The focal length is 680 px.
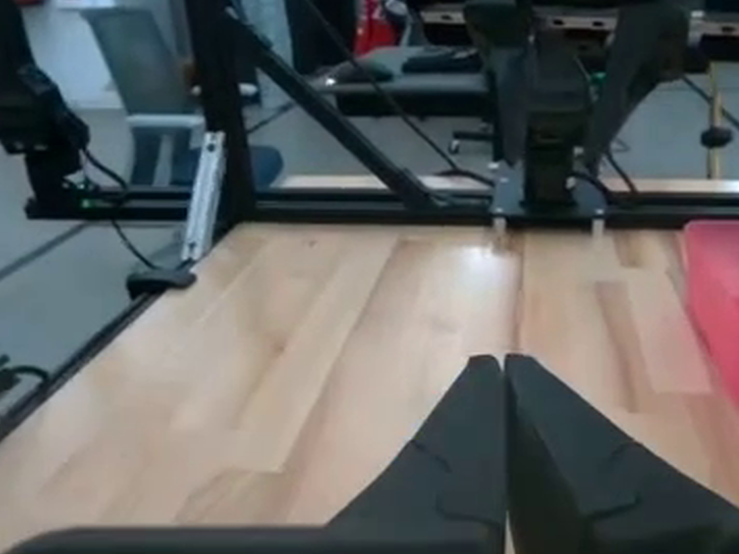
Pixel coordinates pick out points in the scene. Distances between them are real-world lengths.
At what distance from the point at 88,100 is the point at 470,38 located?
14.213ft

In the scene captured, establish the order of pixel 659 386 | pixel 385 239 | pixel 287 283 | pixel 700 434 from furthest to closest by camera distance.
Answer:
pixel 385 239 → pixel 287 283 → pixel 659 386 → pixel 700 434

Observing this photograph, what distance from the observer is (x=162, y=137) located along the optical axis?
7.291ft

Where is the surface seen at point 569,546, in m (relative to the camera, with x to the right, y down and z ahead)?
(0.020, 0.027, 0.067)

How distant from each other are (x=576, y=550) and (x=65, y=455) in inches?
17.45

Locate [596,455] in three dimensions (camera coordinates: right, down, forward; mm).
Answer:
(24, 19, 69)

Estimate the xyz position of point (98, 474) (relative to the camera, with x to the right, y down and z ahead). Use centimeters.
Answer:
(-16.2, 11.9, 42.5)

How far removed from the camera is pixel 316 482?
0.400 m

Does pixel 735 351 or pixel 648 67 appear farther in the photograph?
pixel 735 351

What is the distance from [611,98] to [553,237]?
0.410m

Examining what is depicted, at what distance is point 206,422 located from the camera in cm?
46.2

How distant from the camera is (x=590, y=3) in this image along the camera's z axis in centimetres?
31.5

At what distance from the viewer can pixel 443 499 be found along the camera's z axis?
0.061m

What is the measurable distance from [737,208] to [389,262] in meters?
0.391

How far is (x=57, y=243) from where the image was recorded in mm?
2947

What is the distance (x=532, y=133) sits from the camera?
2.284ft

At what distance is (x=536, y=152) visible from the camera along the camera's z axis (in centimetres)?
70.6

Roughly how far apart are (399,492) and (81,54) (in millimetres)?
4617

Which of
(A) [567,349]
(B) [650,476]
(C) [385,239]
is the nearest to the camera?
(B) [650,476]

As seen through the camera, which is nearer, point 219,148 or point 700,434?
point 700,434

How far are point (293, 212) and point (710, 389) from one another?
19.83 inches

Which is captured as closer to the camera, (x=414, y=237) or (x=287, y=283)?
(x=287, y=283)

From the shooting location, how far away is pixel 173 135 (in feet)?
7.257
